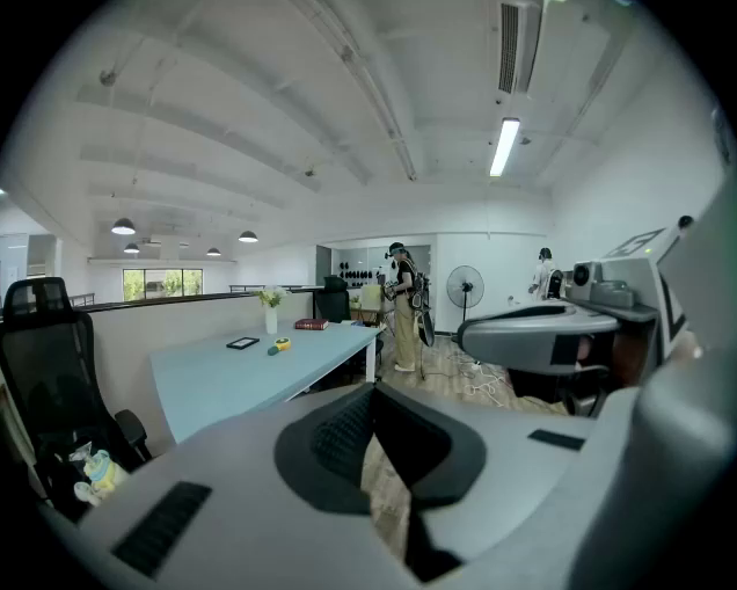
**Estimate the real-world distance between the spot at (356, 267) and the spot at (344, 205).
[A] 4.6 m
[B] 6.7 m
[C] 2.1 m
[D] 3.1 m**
[C]

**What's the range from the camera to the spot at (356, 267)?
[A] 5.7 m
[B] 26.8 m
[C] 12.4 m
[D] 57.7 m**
[A]

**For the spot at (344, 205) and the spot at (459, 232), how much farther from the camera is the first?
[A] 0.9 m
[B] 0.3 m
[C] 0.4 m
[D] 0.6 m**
[A]

